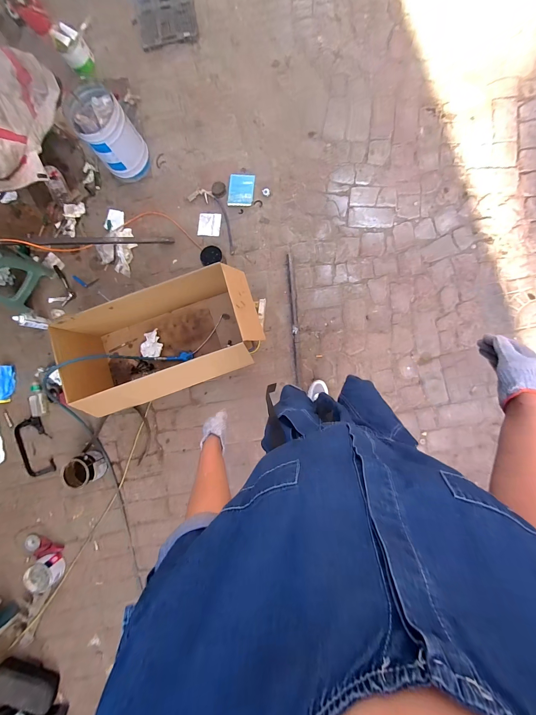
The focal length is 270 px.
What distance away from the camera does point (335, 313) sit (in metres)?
1.42

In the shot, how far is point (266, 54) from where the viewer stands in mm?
1534

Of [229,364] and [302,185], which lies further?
[302,185]

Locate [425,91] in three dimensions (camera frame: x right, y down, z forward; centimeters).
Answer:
(80.4, -135.4, 138.9)

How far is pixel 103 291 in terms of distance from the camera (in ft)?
5.16

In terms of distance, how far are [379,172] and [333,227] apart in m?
0.37

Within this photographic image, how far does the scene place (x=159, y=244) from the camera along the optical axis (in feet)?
5.13

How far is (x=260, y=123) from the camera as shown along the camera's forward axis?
59.84 inches

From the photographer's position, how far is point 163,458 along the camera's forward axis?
1.51 metres

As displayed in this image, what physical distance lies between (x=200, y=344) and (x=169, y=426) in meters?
0.49

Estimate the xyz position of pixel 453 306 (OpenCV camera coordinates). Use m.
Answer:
(0.917, -0.253, 1.348)

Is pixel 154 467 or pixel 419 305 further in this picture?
pixel 154 467

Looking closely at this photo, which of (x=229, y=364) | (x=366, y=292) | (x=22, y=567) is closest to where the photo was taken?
(x=229, y=364)

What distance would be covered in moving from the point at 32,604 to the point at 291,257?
94.95 inches

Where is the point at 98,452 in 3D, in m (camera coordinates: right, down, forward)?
(-0.942, 0.531, 1.517)

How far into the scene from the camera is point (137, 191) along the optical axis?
5.203 feet

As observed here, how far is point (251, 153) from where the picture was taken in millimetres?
1515

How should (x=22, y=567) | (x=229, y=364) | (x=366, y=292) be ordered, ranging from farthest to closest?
(x=22, y=567) → (x=366, y=292) → (x=229, y=364)

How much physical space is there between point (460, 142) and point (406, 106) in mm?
334

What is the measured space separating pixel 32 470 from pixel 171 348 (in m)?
1.08

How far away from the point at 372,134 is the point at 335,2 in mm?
772

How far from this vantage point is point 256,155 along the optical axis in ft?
4.95
